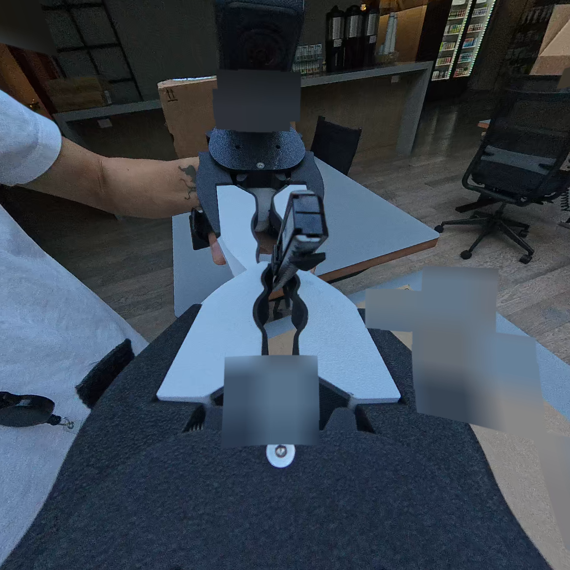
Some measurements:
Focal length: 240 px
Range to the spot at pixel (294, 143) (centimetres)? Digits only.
19
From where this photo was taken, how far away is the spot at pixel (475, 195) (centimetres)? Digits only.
261
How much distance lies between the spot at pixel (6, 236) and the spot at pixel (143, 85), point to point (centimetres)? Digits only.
535
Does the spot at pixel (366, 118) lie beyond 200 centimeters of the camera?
yes
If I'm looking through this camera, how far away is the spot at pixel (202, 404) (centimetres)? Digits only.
6
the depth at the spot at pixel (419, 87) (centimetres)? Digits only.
324
